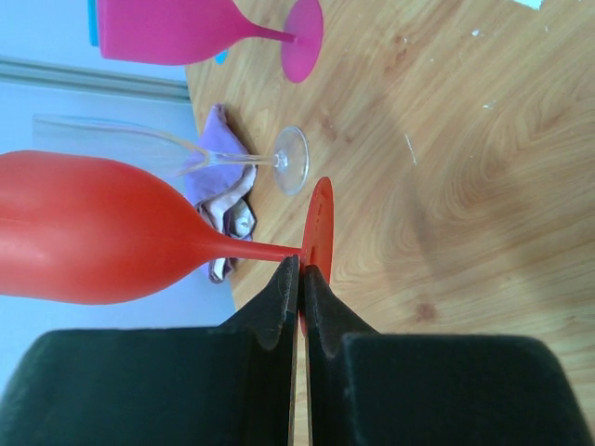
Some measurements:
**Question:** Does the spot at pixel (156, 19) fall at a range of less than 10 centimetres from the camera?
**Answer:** No

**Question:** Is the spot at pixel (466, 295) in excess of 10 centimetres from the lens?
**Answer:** Yes

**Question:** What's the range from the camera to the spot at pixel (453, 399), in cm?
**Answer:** 3.0 centimetres

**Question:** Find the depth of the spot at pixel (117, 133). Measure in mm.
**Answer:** 288 millimetres

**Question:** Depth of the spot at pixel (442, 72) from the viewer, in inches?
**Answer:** 8.3 inches

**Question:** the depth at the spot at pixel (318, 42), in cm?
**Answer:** 31.4 centimetres

